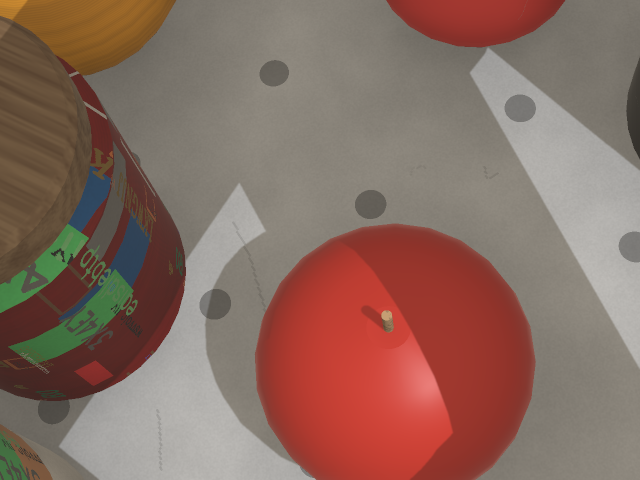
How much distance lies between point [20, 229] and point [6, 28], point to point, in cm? Approx. 5.1 centimetres
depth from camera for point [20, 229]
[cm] Approx. 23.8 centimetres
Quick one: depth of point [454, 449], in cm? Approx. 26.4 centimetres
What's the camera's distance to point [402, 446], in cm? Approx. 26.2 centimetres
